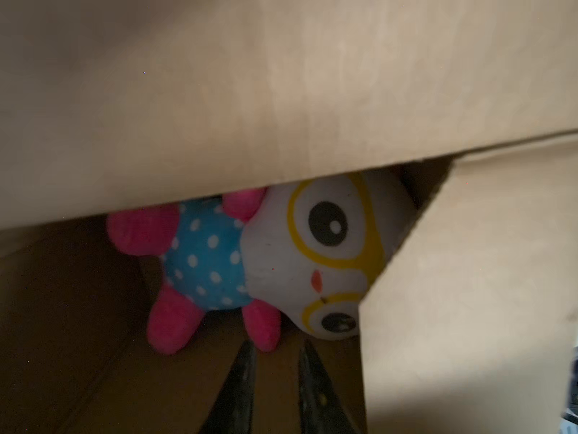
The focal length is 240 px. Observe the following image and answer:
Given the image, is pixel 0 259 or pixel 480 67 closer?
pixel 480 67

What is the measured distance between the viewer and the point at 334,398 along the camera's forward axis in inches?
2.70

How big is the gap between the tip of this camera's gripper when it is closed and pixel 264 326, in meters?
0.068

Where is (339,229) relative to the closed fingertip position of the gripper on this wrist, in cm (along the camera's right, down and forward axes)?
(3.2, -4.3, 3.3)

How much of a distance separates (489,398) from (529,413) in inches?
0.62

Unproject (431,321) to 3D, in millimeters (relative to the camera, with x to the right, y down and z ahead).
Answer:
(42, 29, 75)

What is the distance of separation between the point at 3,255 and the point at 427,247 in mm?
197

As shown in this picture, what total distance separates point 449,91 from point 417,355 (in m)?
0.071

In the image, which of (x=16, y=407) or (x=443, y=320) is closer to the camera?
(x=443, y=320)

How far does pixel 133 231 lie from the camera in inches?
5.76

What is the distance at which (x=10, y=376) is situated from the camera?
0.121 m

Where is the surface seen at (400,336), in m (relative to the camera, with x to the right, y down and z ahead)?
(0.034, 0.034, 0.077)

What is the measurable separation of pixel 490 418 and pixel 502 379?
16mm

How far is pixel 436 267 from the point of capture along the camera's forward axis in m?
0.070

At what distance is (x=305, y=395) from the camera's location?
78 mm

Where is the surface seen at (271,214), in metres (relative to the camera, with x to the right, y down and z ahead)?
(-0.010, -0.001, 0.136)

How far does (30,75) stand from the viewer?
0.039 m

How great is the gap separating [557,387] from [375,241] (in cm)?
7.2

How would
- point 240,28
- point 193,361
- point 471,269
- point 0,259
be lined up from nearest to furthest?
point 240,28
point 471,269
point 0,259
point 193,361

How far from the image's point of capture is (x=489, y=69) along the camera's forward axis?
0.047m

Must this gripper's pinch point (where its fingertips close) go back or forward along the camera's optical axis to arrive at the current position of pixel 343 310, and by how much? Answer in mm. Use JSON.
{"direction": "forward", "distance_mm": 42}

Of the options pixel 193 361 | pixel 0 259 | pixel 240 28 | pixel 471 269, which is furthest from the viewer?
pixel 193 361

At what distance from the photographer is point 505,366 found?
8.2cm

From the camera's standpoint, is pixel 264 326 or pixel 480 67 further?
pixel 264 326

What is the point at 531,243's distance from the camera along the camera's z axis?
0.223 feet

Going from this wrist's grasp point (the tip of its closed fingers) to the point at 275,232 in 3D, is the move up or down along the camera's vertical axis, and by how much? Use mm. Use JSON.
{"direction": "up", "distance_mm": 41}

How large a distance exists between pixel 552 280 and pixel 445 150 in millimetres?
50
